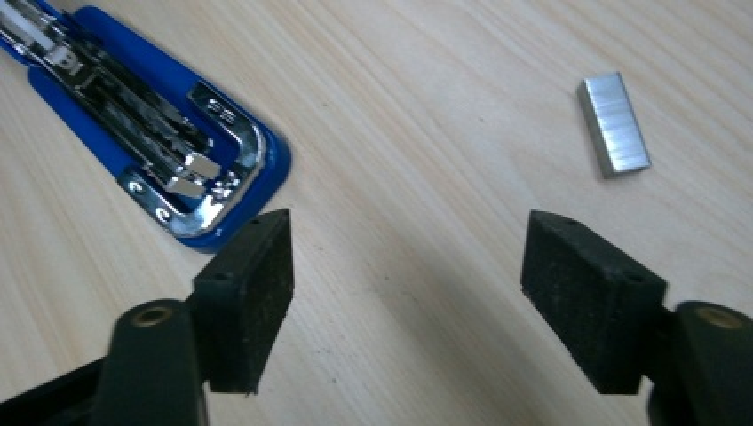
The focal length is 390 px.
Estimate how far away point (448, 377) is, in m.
0.134
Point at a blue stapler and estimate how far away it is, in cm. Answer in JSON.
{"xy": [198, 160], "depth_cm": 12.4}
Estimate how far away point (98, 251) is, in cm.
16.6
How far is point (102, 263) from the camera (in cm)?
16.5
